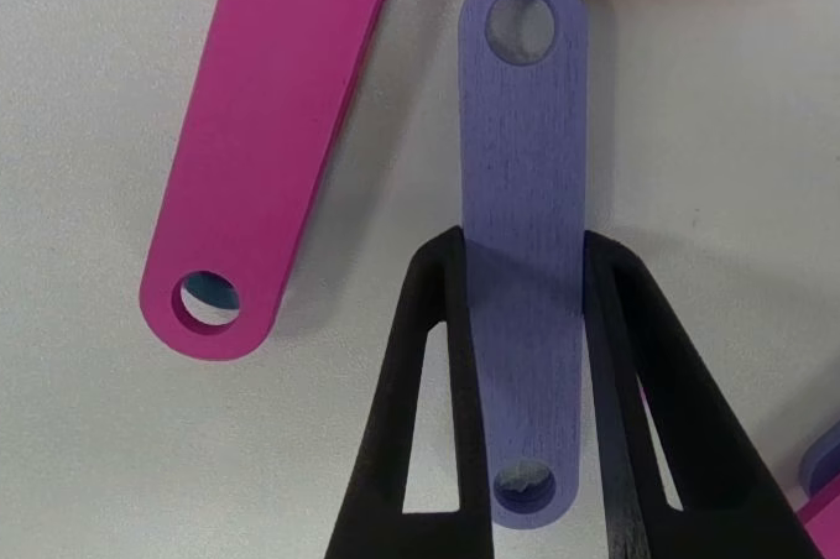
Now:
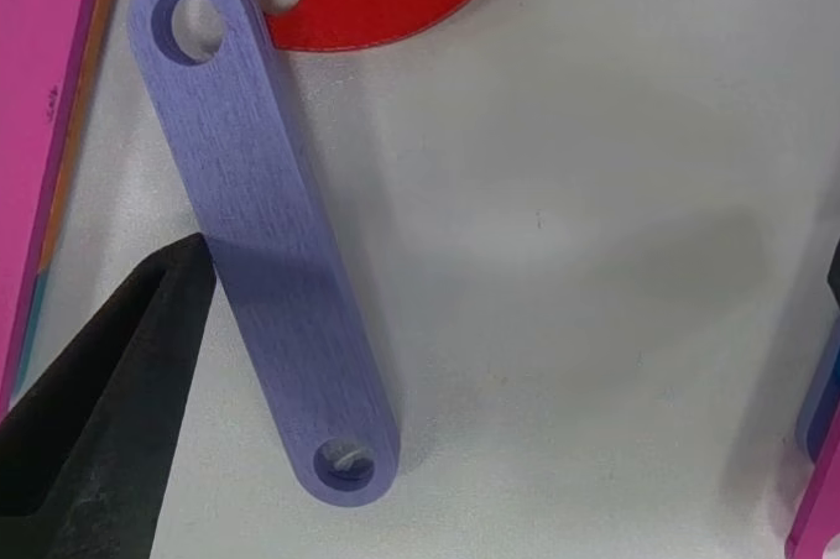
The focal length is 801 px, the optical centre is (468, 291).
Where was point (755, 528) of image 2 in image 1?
out of view
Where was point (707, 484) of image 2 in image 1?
hidden
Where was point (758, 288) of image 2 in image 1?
out of view
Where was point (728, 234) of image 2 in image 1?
out of view
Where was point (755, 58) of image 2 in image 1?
out of view
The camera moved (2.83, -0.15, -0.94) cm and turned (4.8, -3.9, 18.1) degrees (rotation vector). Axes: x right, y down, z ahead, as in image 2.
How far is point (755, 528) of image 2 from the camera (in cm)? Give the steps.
Match in image 1: out of view, so can't triangulate
Depth ≈ 14.5 cm
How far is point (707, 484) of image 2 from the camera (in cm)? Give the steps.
Match in image 1: hidden, so can't triangulate
Depth ≈ 14.3 cm
